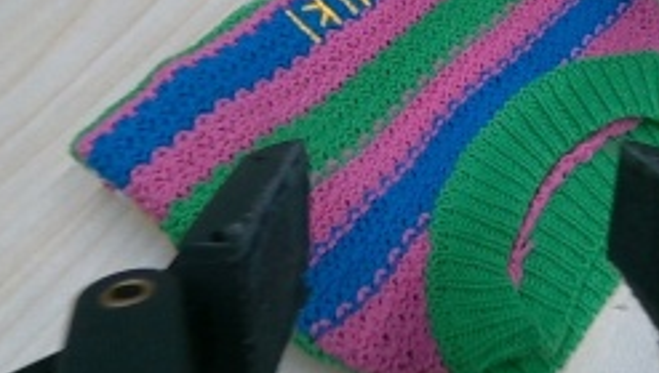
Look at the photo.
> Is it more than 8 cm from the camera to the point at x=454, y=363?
Yes.
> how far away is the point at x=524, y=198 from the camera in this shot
The distance between the lens and the point at x=524, y=198 is 15.5 cm.
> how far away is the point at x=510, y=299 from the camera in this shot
The depth of the point at x=510, y=299 is 14.5 cm.
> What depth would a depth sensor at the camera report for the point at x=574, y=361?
Relative to the camera, the point at x=574, y=361 sits at a depth of 14.7 cm.
